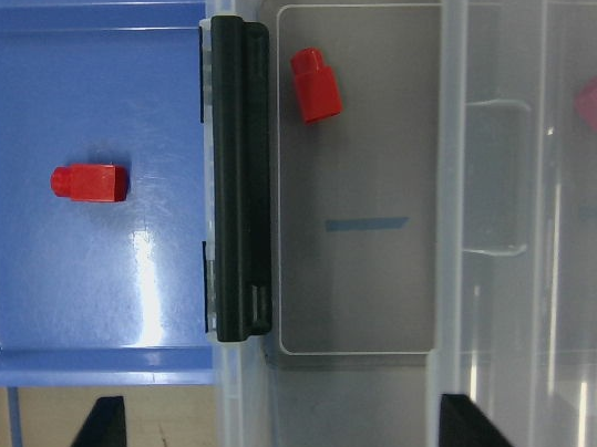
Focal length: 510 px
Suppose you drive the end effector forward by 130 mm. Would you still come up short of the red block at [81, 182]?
yes

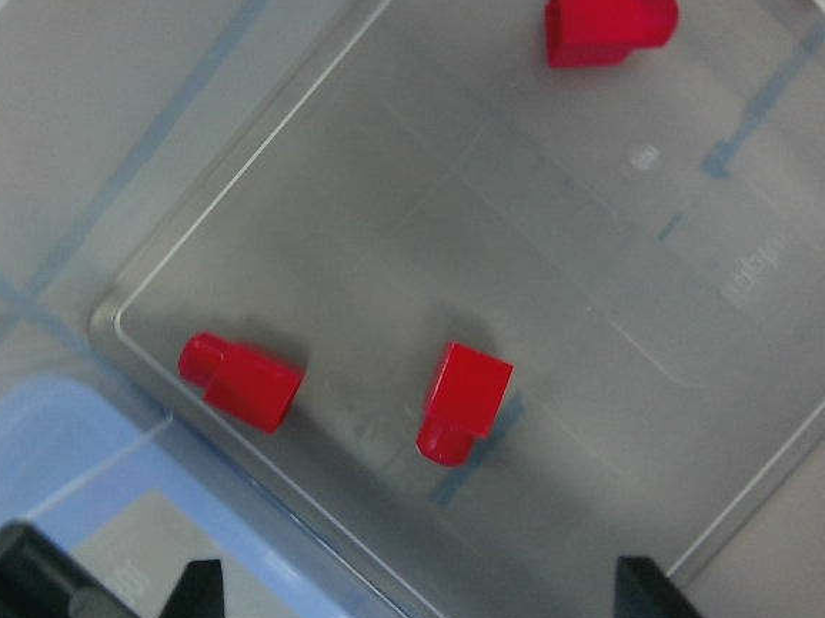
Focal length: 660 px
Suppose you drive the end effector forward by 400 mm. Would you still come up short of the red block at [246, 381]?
no

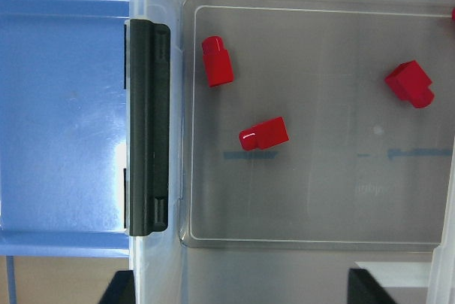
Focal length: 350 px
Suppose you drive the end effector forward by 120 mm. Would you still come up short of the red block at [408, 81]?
yes

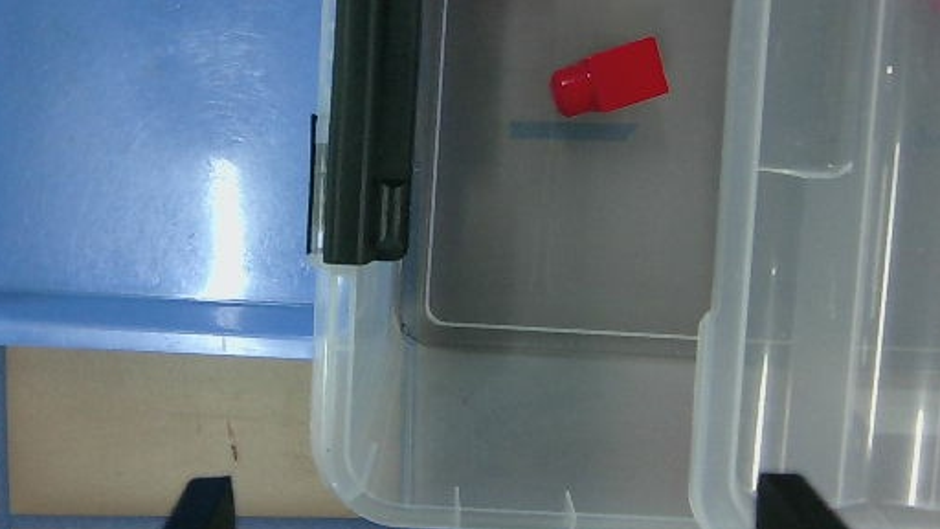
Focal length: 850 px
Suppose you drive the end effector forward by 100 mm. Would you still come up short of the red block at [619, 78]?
yes

